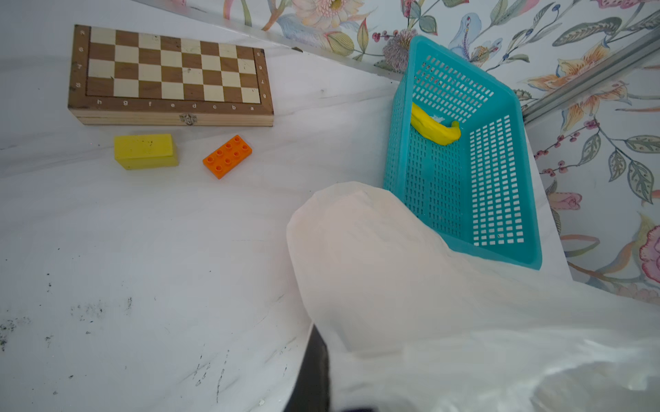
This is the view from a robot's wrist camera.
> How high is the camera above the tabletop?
~34 cm
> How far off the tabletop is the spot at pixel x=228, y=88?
~3 cm
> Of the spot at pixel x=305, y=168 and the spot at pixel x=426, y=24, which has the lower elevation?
the spot at pixel x=305, y=168
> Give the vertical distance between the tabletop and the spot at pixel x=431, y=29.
~8 cm
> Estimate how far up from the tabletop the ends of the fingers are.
~24 cm
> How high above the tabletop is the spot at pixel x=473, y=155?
~2 cm
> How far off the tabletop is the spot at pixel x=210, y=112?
~3 cm
